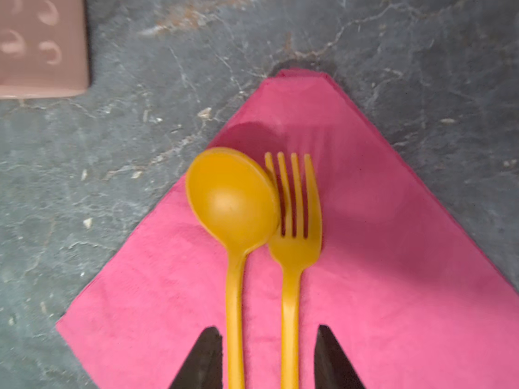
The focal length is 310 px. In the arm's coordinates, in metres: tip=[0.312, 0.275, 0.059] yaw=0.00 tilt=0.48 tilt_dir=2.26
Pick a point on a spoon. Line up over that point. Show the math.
Spoon: at (233, 199)
Going straight down, the gripper lands at: (291, 293)
Error right in the image ≈ -0.021 m
Error up in the image ≈ 0.038 m
Image right, in the arm's axes = (cos(yaw), sin(yaw)) = (cos(0.00), sin(0.00)) = (1.000, 0.000)
Image up, in the arm's axes = (-sin(yaw), cos(yaw)) = (0.000, 1.000)
Move = error right × image right + error up × image up = -0.021 × (1.000, 0.000) + 0.038 × (0.000, 1.000) = (-0.021, 0.038) m
Target = tip + move = (0.312, 0.275) + (-0.021, 0.038) = (0.291, 0.313) m
Distance to move = √((-0.021)² + 0.038²) = 0.043 m
Lined up to begin with (within 0.02 m)? 0.043 ≥ 0.02, so no
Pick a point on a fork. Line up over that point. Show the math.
Fork: at (296, 223)
Going straight down, the gripper lands at: (291, 293)
Error right in the image ≈ 0.002 m
Error up in the image ≈ 0.028 m
Image right, in the arm's axes = (cos(yaw), sin(yaw)) = (cos(0.00), sin(0.00)) = (1.000, 0.000)
Image up, in the arm's axes = (-sin(yaw), cos(yaw)) = (0.000, 1.000)
Move = error right × image right + error up × image up = 0.002 × (1.000, 0.000) + 0.028 × (0.000, 1.000) = (0.002, 0.028) m
Target = tip + move = (0.312, 0.275) + (0.002, 0.028) = (0.314, 0.303) m
Distance to move = √(0.002² + 0.028²) = 0.028 m
Lined up to begin with (within 0.02 m)? 0.028 ≥ 0.02, so no
